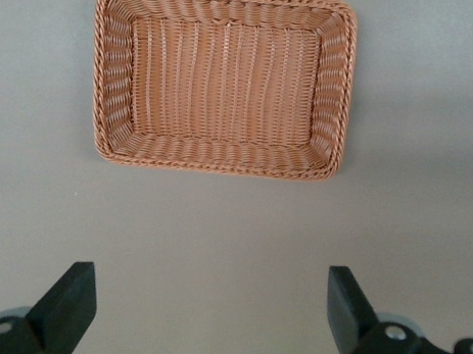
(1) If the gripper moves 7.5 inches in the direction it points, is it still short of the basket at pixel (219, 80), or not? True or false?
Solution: True
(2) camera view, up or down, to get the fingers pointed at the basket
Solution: Should be up.
